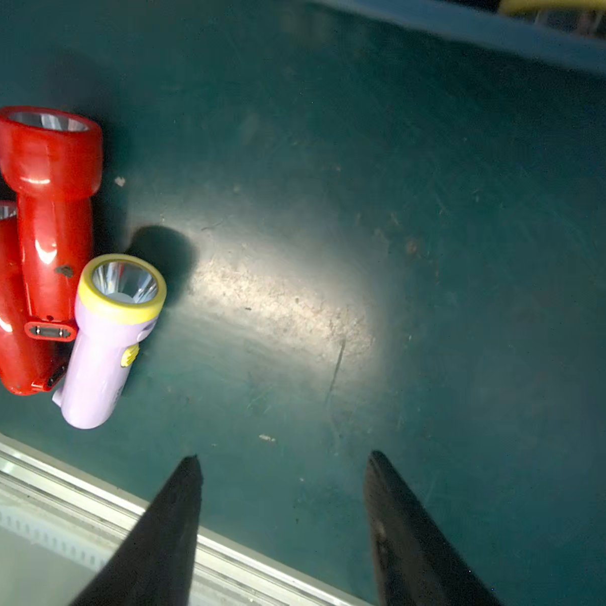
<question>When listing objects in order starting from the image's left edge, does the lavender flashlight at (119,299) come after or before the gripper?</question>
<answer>before</answer>
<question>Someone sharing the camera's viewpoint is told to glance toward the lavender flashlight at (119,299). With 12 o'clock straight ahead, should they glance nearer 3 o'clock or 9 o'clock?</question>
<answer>9 o'clock</answer>
